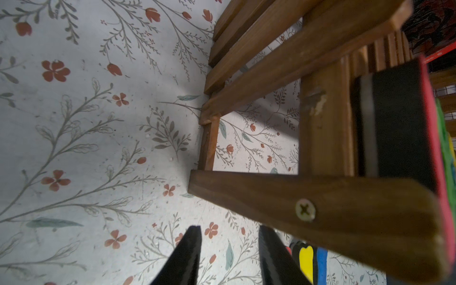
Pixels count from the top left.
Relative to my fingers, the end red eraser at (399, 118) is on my right.
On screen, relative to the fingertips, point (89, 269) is lower.
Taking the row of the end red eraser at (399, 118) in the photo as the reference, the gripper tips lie below it.
